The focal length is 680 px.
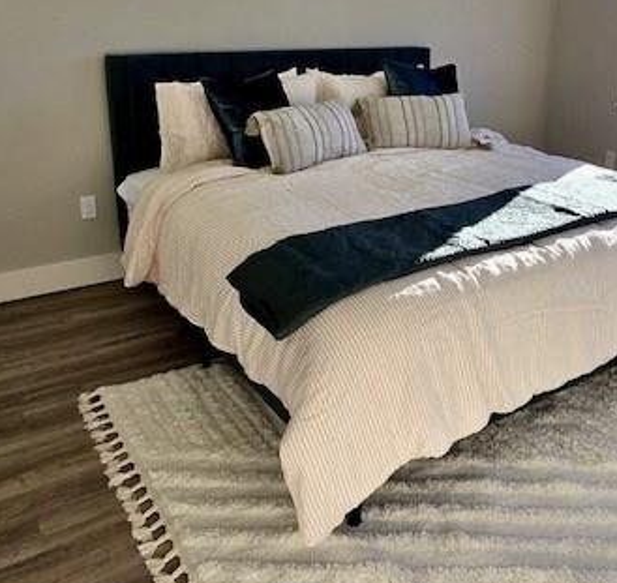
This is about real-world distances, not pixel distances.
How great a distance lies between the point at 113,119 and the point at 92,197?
1.31ft

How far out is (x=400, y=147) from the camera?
3.20 metres

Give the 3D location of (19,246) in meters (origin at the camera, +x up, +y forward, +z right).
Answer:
(0.23, 3.28, -1.31)

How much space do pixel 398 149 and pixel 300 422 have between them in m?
1.83

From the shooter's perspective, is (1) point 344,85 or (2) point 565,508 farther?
(1) point 344,85

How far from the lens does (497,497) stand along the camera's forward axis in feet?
6.55

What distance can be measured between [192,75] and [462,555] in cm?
242

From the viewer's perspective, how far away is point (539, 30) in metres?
4.40

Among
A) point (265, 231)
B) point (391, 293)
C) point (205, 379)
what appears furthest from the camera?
point (205, 379)

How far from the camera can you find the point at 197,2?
3213mm

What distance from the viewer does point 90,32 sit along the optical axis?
3.04m

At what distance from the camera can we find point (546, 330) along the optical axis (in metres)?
1.96

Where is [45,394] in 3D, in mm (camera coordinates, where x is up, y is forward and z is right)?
(-344, 2610, -917)

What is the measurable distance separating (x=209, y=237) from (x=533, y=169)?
1427 millimetres

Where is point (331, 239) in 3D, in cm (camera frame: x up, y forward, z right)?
(17, 207, 7)

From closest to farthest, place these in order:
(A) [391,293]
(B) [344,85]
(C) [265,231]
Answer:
(A) [391,293] < (C) [265,231] < (B) [344,85]

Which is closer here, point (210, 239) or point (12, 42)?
point (210, 239)

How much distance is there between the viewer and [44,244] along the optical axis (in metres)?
3.33

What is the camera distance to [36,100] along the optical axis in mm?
3047

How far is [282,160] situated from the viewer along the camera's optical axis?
2.81m

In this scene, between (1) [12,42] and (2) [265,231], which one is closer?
(2) [265,231]

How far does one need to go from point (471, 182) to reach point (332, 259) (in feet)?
3.30

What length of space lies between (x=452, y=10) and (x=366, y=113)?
130 centimetres
